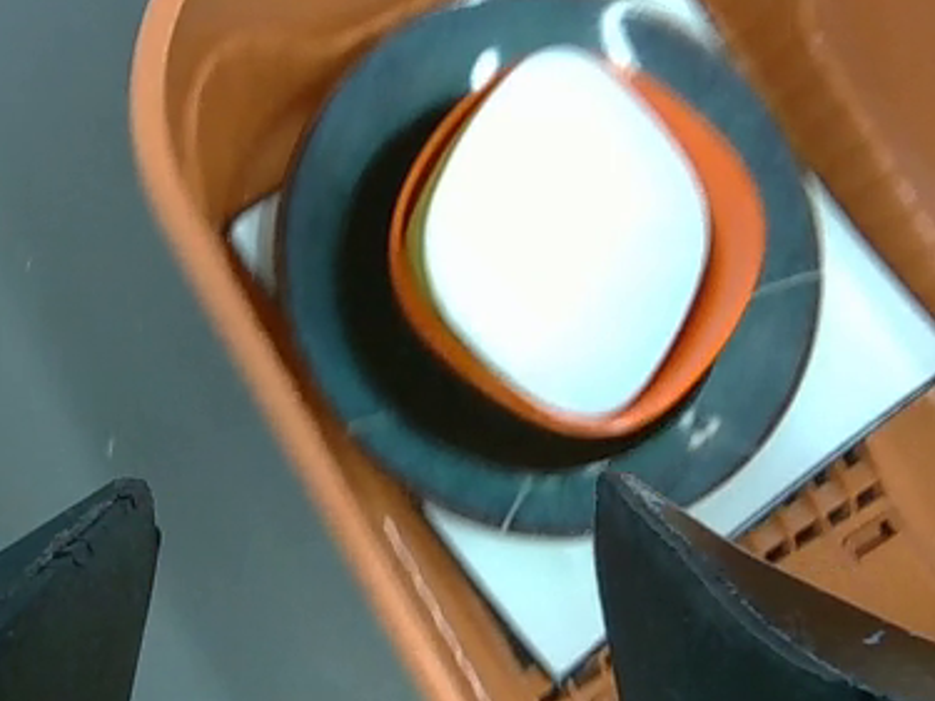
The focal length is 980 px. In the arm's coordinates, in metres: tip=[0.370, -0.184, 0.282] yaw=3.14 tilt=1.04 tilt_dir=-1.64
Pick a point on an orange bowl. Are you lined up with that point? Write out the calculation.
Orange bowl: pixel (726, 183)
Going straight down, the gripper lands at: (335, 512)
Error right in the picture ≈ 0.130 m
Error up in the picture ≈ 0.106 m
Picture right, in the arm's axes = (cos(yaw), sin(yaw)) = (cos(3.14), sin(3.14)) = (-1.000, 0.002)
Picture up, in the arm's axes = (-sin(yaw), cos(yaw)) = (-0.002, -1.000)
Move = error right · picture right + error up · picture up = 0.130 · (-1.000, 0.002) + 0.106 · (-0.002, -1.000) = (-0.130, -0.106) m
New position = tip + move = (0.370, -0.184) + (-0.130, -0.106) = (0.240, -0.290) m
Distance to move = √((-0.130)² + (-0.106)²) = 0.168 m
Lined up (within 0.02 m)? 0.168 ≥ 0.02, so no
